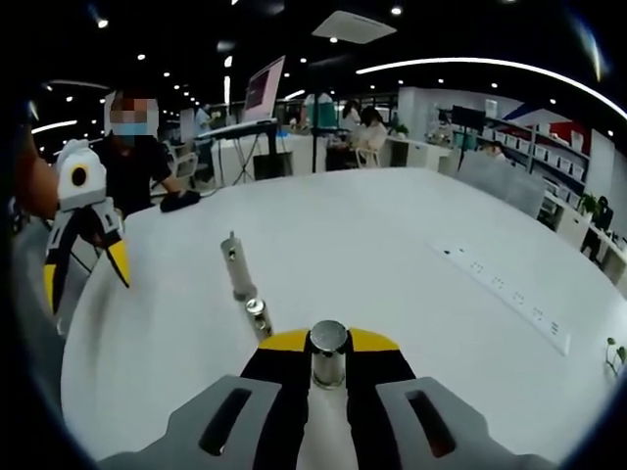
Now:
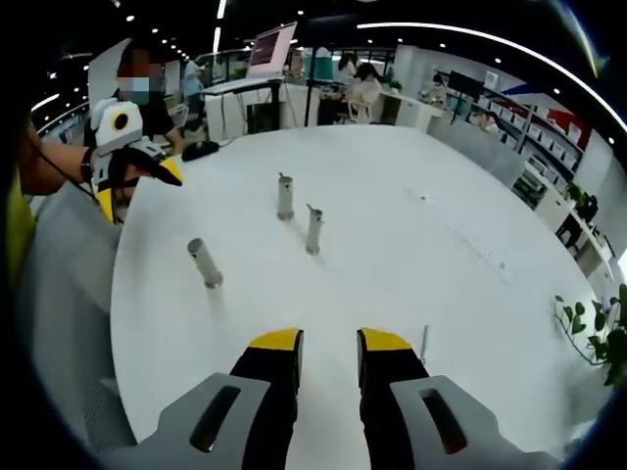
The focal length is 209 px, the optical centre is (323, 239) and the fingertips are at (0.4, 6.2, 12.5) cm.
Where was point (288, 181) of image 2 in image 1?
[234, 246]
